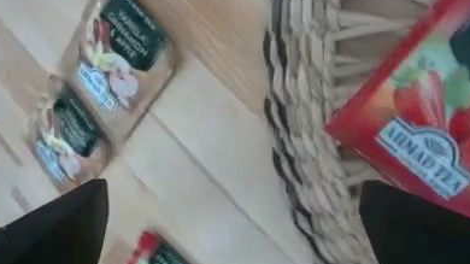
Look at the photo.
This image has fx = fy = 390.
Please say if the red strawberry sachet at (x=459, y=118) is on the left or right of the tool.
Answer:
Right.
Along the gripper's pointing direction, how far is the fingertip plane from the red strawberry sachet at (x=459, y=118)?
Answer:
Around 28 mm.
